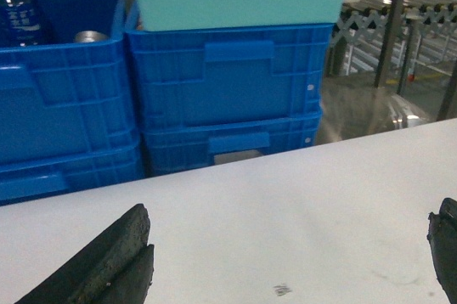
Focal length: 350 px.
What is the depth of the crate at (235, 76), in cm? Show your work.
Physical size ≈ 30.0 cm
Opposite edges: (135, 66), (319, 86)
Size in pixels = √((319 - 135)² + (86 - 66)²) = 185 px
Depth = focal length · physical size / size in pixels = 350 · 30.0 / 185 = 56.8 cm
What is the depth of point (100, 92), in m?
0.456
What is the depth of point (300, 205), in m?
0.486
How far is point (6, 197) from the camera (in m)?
0.465
